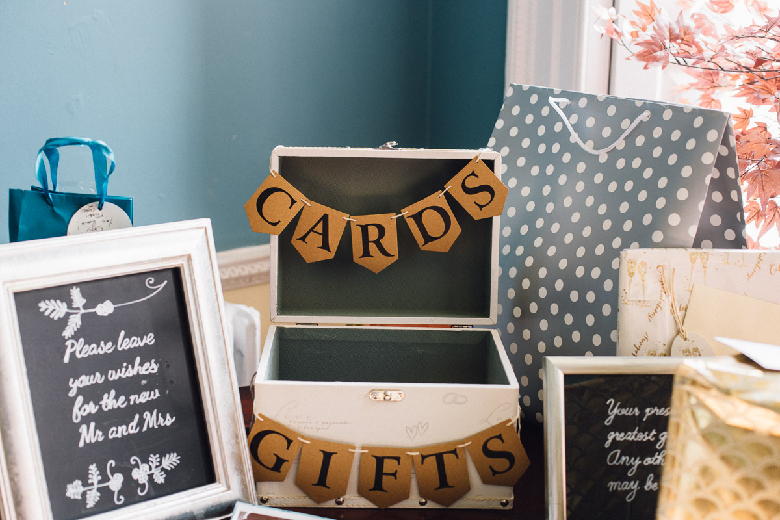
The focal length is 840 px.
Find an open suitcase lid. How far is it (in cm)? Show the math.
Location: (413, 268)
Edge pixels: (292, 221), (496, 268)
Size in pixels = √((496 − 292)² + (268 − 221)²) = 209 px
Real size ≈ 30.8 cm
Distance = focal length × real size / size in pixels = 840 × 30.8 / 209 = 123.8 cm
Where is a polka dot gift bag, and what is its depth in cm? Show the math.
Location: (598, 211)
Edge pixels: (509, 349), (668, 106)
Size in pixels = √((668 − 509)² + (349 − 106)²) = 290 px
Real size ≈ 39.2 cm
Distance = focal length × real size / size in pixels = 840 × 39.2 / 290 = 113.5 cm
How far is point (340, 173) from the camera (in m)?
1.21
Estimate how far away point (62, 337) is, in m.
0.86
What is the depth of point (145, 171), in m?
1.41
